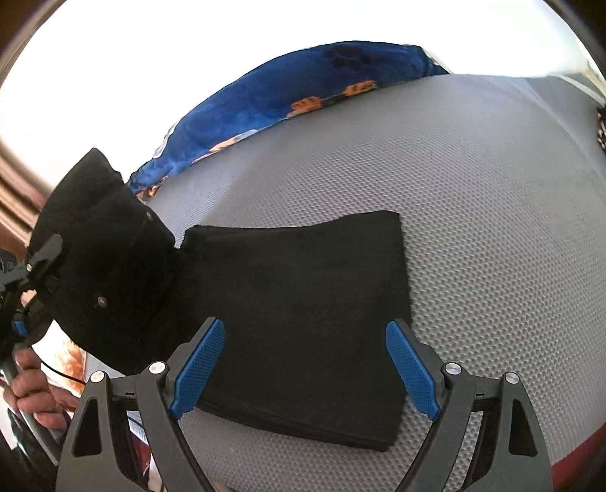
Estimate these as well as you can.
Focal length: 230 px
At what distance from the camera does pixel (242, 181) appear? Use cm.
35.4
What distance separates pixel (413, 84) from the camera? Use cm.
30.1
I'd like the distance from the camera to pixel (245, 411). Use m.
0.172
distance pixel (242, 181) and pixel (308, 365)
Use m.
0.293
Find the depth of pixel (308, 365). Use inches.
7.0
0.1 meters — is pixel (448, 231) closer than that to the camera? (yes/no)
No.
